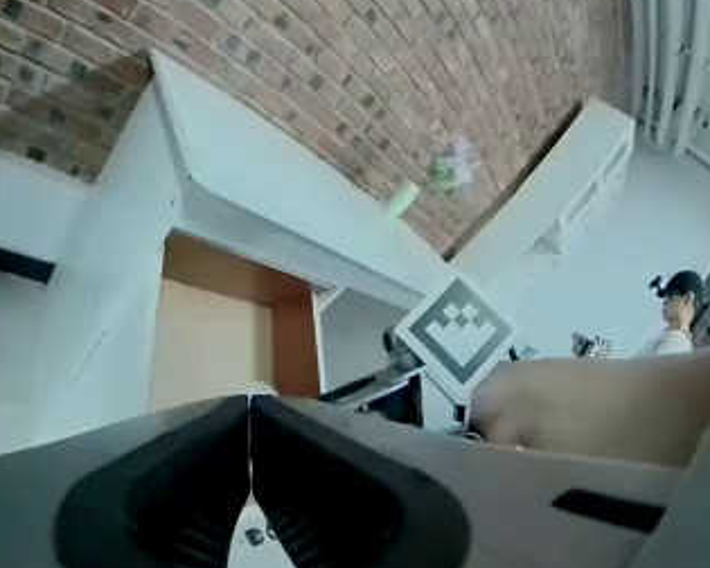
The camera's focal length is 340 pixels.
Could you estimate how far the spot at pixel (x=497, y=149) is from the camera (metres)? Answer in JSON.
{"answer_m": 1.669}
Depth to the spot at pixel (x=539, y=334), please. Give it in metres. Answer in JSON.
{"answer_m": 2.682}
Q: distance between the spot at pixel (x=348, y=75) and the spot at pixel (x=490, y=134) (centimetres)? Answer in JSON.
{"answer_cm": 89.8}
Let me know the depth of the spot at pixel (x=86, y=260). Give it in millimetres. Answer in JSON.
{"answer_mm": 501}
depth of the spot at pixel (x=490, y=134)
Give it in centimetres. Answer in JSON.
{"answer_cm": 154.1}
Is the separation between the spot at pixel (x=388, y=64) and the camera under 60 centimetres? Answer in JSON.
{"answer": false}
